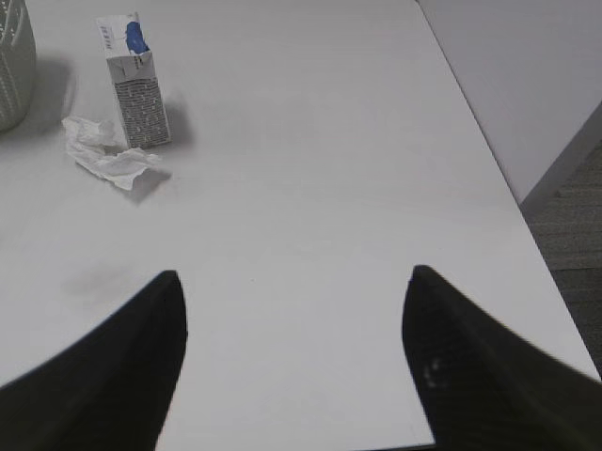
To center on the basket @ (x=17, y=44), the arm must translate left.
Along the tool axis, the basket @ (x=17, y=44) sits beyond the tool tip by 13.7 inches.
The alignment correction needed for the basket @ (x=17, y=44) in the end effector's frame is 9.7 inches left and 1.4 inches up.
